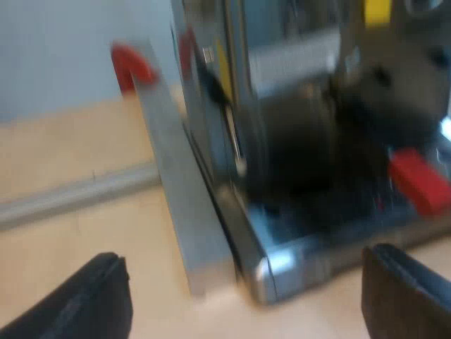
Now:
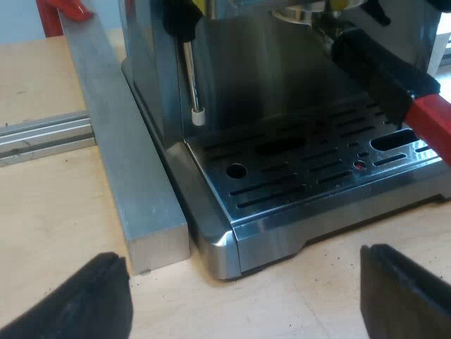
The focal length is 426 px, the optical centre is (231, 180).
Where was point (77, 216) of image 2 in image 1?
[148, 248]
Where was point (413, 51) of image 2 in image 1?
[432, 99]
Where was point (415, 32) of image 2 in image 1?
[431, 84]
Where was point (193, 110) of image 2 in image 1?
[237, 162]
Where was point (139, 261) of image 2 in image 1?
[196, 288]
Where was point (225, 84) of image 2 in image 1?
[262, 140]
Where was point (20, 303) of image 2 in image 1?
hidden
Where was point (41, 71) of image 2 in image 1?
[120, 128]
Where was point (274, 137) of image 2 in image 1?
[306, 180]
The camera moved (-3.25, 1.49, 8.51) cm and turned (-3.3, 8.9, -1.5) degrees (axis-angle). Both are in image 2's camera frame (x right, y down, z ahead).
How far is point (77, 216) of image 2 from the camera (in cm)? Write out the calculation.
In image 1: (148, 248)
Lens distortion: small
Without the rotation = (148, 248) rotated by (3.3, -8.9, 1.5) degrees = (76, 222)
Parallax in y = 222 - 216 = 6 px, too small to triangulate
Depth by eye ≈ 41.8 cm
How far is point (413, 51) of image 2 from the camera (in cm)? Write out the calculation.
In image 1: (432, 99)
Lens distortion: small
Without the rotation = (432, 99) rotated by (3.3, -8.9, 1.5) degrees = (360, 83)
Parallax in x = 360 - 413 = -53 px
Pixels from centre = 360 - 231 = 129 px
Depth = (focal length × move right - pixels from centre × move ahead) / parallax = (426 × (-3.25) - 129 × 8.51) / (-53) = (-1384.5 - 1097.79) / (-53) = -2482.29 / (-53) = 46.8 cm
